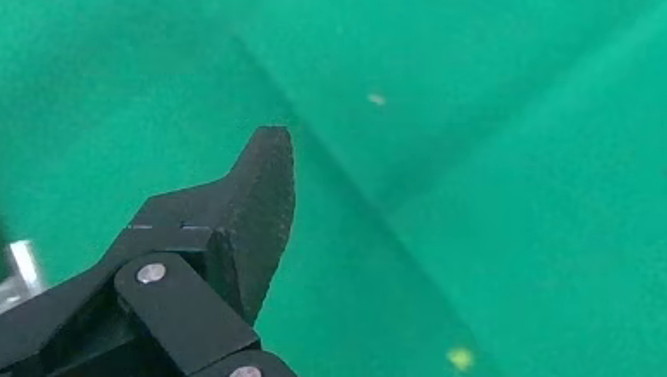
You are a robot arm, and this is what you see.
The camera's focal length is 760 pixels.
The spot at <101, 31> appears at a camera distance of 0.794 m.
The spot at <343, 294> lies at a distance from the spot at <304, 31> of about 0.249 m.
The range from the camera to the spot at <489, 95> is 0.589 m.
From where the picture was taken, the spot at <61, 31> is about 0.816 m away.
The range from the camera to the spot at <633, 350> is 0.478 m.
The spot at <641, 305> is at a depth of 0.484 m.
